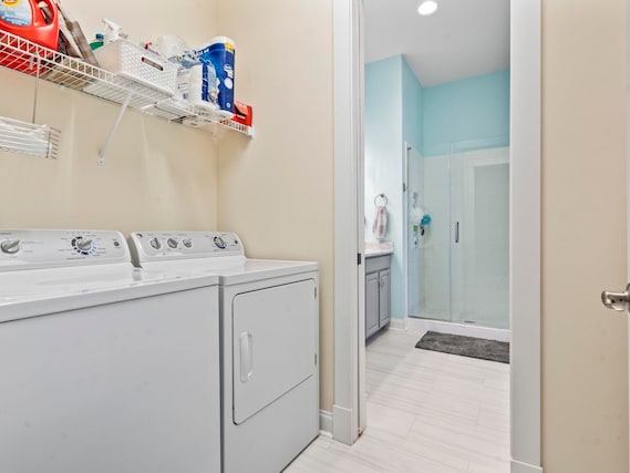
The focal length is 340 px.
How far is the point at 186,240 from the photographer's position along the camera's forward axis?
163 centimetres

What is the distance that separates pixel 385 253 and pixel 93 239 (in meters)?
2.57

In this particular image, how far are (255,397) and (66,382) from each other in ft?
2.21

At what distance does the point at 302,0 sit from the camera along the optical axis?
1730mm

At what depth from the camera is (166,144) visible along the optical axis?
1.76 meters

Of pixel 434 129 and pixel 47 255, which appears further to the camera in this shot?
pixel 434 129

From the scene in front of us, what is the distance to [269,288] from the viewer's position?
1.32 metres

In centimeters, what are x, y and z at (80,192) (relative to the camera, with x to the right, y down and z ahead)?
(-102, -19, 140)

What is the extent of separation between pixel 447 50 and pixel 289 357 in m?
3.39

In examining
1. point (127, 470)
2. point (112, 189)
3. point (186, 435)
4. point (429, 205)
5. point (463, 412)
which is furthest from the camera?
point (429, 205)

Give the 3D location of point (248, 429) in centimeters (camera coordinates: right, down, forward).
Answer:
(-25, 71, 122)

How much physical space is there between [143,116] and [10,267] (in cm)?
94

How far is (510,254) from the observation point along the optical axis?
1.33 metres

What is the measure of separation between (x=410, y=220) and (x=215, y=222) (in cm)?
241

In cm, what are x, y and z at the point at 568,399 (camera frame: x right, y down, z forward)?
(90, 58, 123)

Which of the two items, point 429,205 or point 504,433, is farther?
point 429,205

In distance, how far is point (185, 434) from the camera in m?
1.00

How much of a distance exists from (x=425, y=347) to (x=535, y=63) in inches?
93.6

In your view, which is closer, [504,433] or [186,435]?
[186,435]

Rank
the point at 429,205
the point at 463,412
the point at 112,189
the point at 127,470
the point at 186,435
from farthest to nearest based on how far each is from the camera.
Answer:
the point at 429,205
the point at 463,412
the point at 112,189
the point at 186,435
the point at 127,470

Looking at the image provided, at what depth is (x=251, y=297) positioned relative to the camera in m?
1.24

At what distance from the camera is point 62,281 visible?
0.97m

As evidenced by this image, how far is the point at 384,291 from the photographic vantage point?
330 cm
